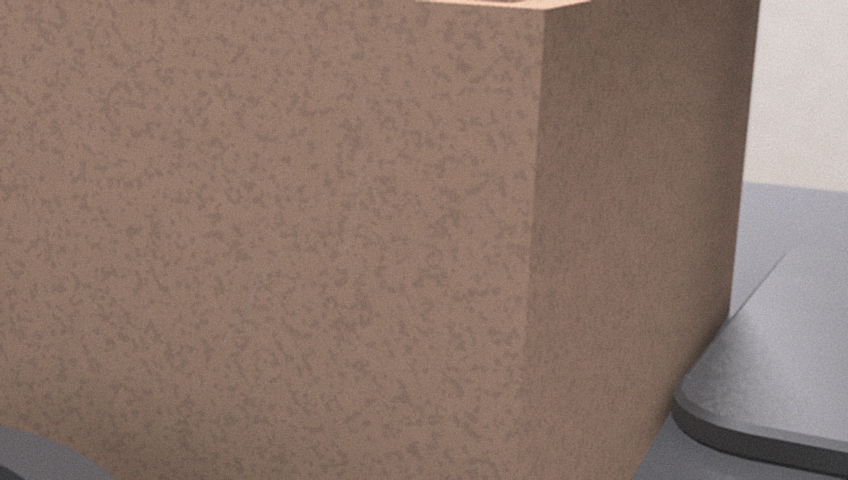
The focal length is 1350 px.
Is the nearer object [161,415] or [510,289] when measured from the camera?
[510,289]

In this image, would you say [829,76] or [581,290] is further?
[829,76]

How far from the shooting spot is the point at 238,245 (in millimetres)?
239

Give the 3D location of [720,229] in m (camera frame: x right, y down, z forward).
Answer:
(0.094, -0.003, 0.426)

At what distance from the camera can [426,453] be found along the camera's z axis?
23.4cm

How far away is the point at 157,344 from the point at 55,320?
0.023 metres

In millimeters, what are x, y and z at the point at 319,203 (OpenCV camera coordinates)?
(-18, -6, 231)

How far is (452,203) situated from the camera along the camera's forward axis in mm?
222

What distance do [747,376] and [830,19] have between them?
3.313 meters

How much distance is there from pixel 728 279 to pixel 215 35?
0.273m

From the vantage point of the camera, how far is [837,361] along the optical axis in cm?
39.6

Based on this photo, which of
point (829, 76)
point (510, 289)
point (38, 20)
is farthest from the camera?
point (829, 76)

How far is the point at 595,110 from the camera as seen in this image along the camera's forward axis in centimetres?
24.9

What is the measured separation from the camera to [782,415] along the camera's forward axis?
35.0 cm

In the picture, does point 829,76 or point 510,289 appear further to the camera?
point 829,76

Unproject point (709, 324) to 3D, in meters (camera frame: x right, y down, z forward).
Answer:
(0.091, 0.027, 0.430)

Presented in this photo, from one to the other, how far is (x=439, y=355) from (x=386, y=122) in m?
0.040

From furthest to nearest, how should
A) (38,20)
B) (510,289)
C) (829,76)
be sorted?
1. (829,76)
2. (38,20)
3. (510,289)

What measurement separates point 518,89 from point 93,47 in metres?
0.080

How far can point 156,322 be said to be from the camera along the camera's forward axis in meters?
0.248

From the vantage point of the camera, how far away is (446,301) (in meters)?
0.226

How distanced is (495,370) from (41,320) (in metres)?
0.091

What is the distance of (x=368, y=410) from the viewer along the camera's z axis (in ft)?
0.774
